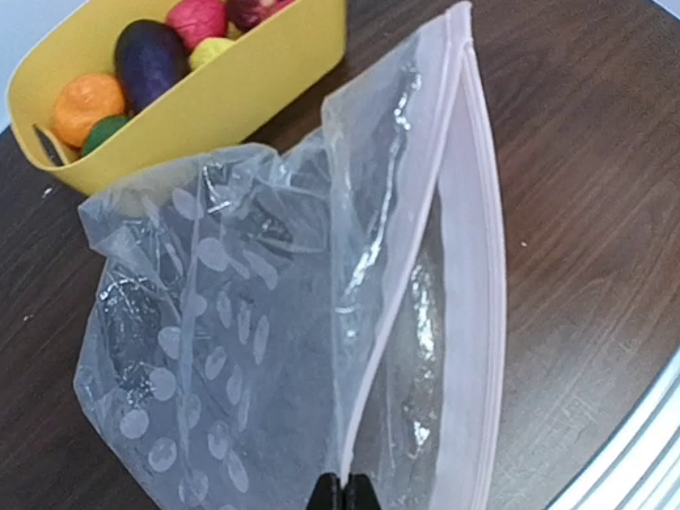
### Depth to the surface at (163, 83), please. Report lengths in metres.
0.371

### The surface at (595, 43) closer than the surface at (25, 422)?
no

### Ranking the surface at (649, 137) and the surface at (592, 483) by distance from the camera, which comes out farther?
surface at (649, 137)

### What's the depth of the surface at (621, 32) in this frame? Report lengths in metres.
0.407

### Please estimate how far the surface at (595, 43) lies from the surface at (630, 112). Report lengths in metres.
0.100

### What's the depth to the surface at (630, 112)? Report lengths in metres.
0.365

